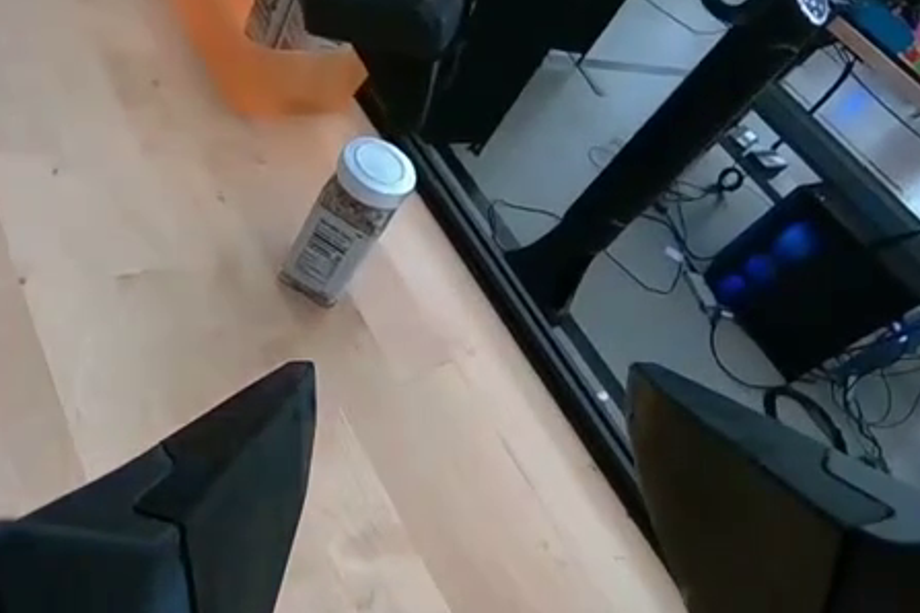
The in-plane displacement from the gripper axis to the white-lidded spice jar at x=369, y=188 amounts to 3.1 cm left and 2.9 cm down.
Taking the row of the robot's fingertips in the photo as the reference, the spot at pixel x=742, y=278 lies above it.
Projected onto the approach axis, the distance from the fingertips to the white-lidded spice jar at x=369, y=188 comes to 25.8 cm.
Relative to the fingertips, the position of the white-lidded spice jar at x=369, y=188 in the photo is higher.
